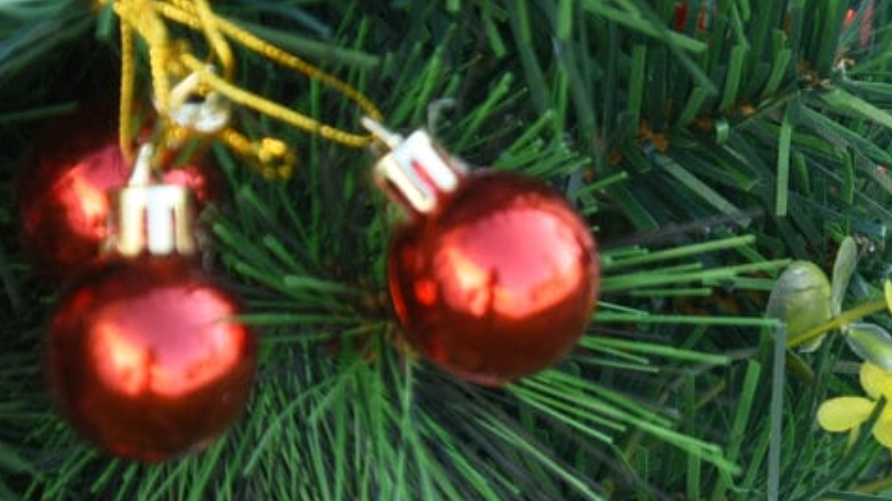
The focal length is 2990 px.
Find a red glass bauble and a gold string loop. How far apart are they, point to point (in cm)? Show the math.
Red glass bauble: at (493, 277), depth: about 39.4 cm
Gold string loop: at (211, 78), depth: about 40.2 cm
Gap across the image: about 4.6 cm
Depth gap = 40.2 - 39.4 = 0.8 cm
Total distance = sqrt(gap across the image^2 + depth gap^2) = sqrt(4.6^2 + 0.8^2) = 4.7 cm
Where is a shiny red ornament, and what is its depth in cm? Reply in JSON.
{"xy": [149, 336], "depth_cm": 39.3}
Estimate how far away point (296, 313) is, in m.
0.43
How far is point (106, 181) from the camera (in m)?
0.41
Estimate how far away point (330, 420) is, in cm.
44.6
